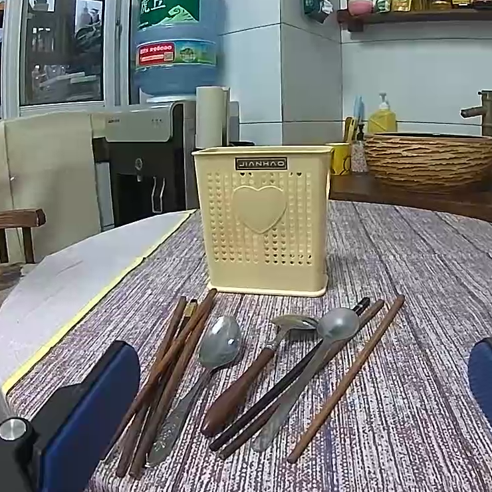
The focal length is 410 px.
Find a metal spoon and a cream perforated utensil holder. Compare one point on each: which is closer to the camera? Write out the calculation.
Metal spoon: pixel (217, 346), depth ≈ 30.9 cm
Cream perforated utensil holder: pixel (260, 223), depth ≈ 42.2 cm
Comparison: 30.9 < 42.2
Closer to the camera: metal spoon
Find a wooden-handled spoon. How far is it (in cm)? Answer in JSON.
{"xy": [232, 401], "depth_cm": 25.4}
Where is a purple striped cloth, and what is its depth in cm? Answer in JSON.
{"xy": [434, 302], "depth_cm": 41.2}
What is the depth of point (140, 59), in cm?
106.5
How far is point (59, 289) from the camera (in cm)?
43.6
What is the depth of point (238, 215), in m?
0.42
